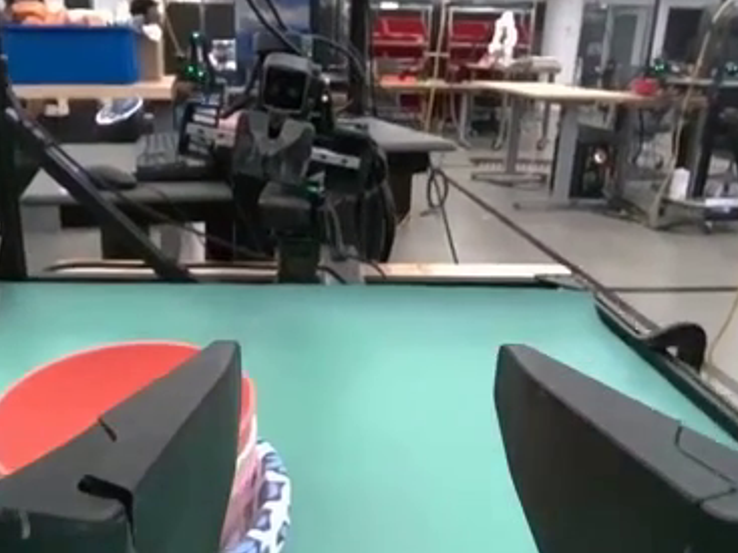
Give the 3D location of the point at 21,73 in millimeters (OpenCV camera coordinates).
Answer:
(-1298, -758, 2307)

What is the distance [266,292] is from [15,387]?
0.45 m

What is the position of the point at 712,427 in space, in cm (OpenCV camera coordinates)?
(29.7, 13.1, 59.8)

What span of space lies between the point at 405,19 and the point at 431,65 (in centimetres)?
45.7

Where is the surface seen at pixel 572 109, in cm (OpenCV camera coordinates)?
(167.7, -139.5, 559.5)

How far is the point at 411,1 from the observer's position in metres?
5.73

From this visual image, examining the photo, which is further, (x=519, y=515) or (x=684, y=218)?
(x=684, y=218)

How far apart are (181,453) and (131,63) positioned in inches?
106.75

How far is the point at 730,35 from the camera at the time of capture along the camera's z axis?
4.92 meters

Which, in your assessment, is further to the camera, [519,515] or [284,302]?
[284,302]

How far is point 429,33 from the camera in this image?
5.75m

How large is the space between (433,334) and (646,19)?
19.809 feet

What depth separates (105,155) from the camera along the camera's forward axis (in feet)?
4.77

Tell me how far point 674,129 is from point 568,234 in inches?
56.50

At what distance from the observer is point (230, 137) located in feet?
2.09

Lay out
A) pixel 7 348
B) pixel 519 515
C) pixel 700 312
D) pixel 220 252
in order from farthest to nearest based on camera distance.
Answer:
pixel 700 312 → pixel 220 252 → pixel 7 348 → pixel 519 515

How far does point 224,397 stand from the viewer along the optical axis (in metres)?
0.09

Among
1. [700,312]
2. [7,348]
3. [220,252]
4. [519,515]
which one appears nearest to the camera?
[519,515]

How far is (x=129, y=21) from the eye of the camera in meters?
2.48

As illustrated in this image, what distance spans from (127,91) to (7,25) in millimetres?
477

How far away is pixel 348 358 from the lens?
665 mm

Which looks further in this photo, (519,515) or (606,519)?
(519,515)

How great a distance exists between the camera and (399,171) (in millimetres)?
1343
